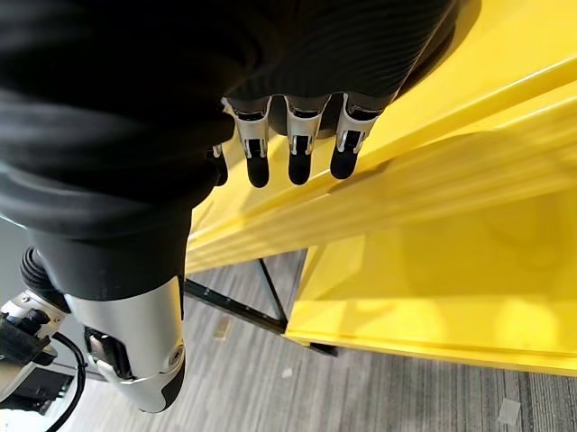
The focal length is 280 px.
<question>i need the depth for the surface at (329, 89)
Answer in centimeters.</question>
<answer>Approx. 7.9 centimeters.</answer>
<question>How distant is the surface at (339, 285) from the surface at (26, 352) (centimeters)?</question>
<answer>Approx. 52.1 centimeters.</answer>
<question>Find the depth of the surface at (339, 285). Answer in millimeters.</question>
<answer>Approx. 620 millimeters.</answer>
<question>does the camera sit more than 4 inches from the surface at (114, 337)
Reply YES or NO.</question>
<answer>NO.</answer>
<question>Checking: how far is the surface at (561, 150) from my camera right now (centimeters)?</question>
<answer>Approx. 9.1 centimeters.</answer>
